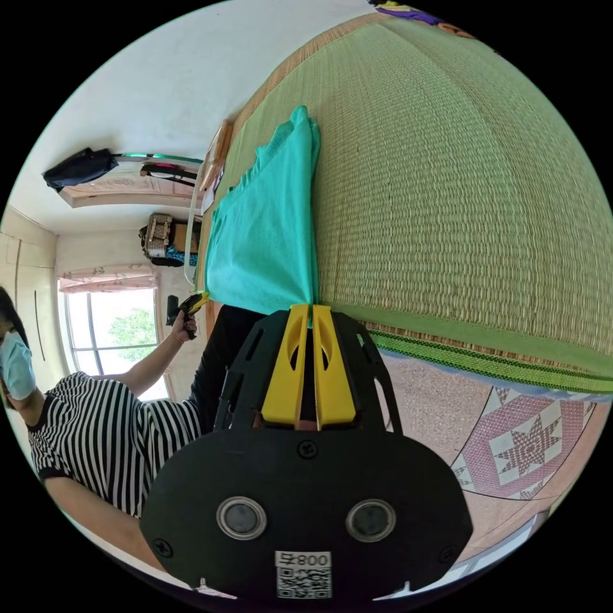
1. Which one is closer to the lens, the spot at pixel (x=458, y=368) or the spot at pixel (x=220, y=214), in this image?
The spot at pixel (x=458, y=368).
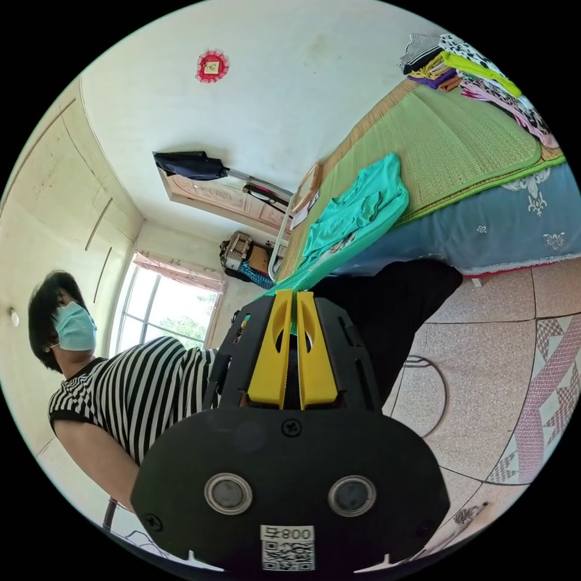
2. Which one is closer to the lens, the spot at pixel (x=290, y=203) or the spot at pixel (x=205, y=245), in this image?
The spot at pixel (x=290, y=203).
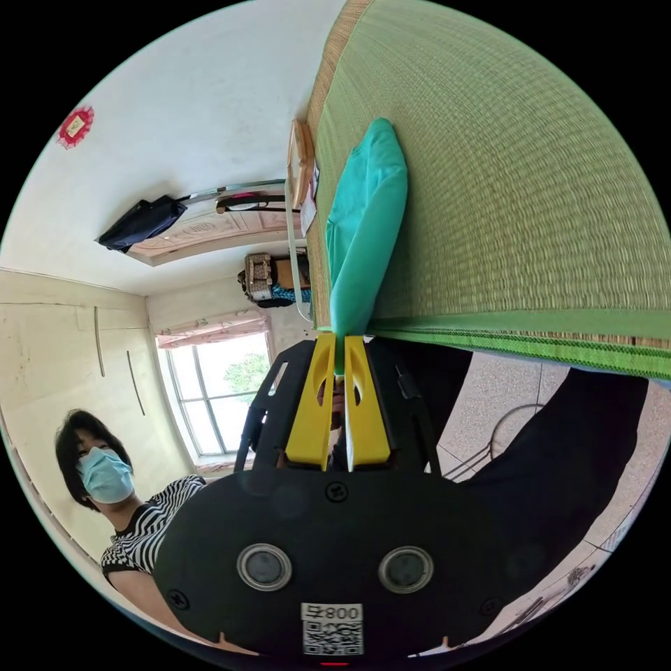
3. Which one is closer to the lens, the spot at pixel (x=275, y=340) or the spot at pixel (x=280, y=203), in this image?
The spot at pixel (x=280, y=203).
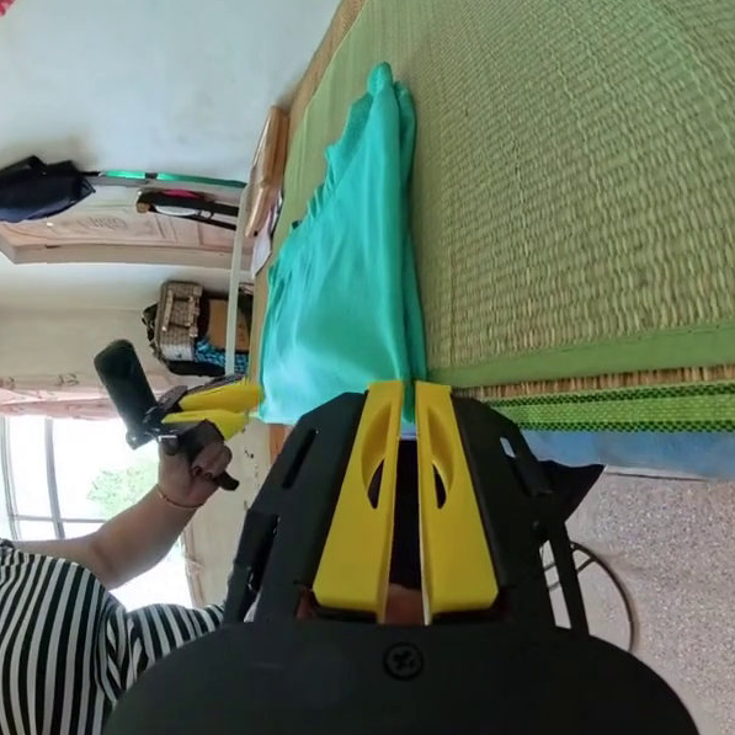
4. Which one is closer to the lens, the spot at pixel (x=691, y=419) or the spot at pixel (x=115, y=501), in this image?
The spot at pixel (x=691, y=419).
